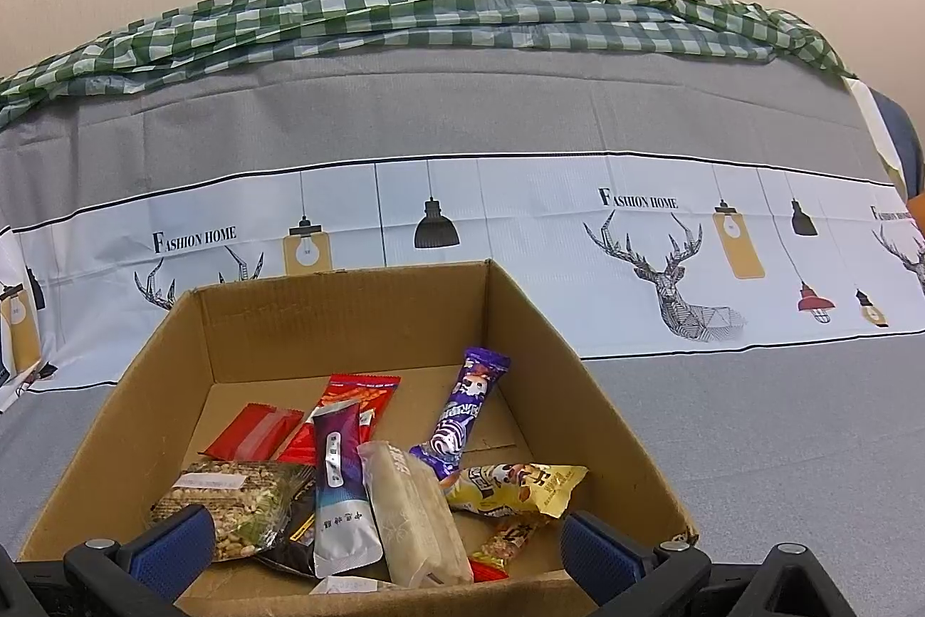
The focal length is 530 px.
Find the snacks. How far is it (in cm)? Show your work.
Position in the image: (394, 479)
Edge pixels: (377, 524), (448, 505)
Size in pixels = √((448 - 377)² + (524 - 505)²) = 73 px
Physical size ≈ 4.2 cm
Distance = focal length × physical size / size in pixels = 530 × 4.2 / 73 = 30.5 cm
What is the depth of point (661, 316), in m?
0.59
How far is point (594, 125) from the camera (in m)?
0.64
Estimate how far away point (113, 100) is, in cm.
58.8
